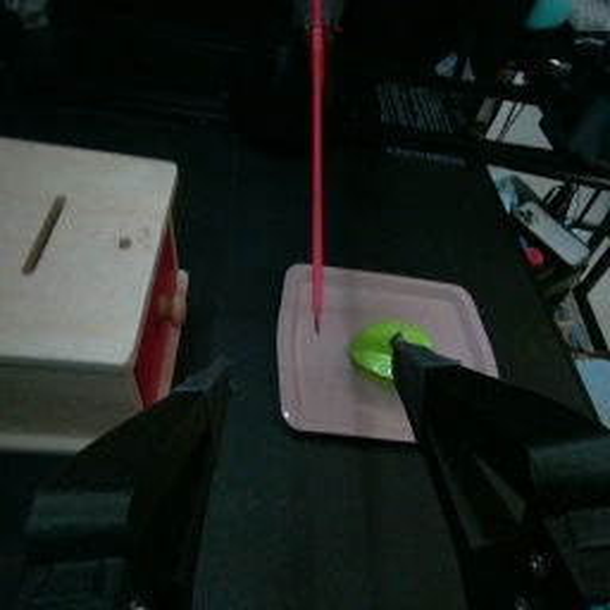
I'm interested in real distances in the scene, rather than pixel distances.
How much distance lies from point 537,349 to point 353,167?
305mm

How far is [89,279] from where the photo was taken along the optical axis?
0.25 m

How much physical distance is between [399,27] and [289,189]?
0.44 metres

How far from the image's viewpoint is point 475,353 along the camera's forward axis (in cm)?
41.7

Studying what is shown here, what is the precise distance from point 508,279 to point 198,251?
0.40 metres

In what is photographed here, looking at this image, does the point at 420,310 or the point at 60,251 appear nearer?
the point at 60,251

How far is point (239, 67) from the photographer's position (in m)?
0.65

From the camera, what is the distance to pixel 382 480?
32.9 cm

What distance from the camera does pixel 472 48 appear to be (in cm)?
78.9

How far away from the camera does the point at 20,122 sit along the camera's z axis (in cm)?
49.8

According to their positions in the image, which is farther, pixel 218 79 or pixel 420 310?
pixel 218 79

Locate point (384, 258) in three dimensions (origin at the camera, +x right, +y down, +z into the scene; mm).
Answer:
(99, -47, 472)

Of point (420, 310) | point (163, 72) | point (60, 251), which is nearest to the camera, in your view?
point (60, 251)

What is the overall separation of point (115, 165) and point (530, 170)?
687 mm

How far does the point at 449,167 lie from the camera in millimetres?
601

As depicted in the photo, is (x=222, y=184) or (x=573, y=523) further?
(x=222, y=184)

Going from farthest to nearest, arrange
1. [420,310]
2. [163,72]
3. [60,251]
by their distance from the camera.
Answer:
[163,72] → [420,310] → [60,251]

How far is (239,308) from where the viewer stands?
39.7 cm

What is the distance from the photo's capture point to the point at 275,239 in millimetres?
458

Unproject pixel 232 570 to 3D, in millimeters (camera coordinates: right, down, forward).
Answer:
(-55, 147, 276)

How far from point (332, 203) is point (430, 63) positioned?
0.47 metres

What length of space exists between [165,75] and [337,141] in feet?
0.97

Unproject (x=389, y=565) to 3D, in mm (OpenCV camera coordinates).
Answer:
(66, 154, 295)
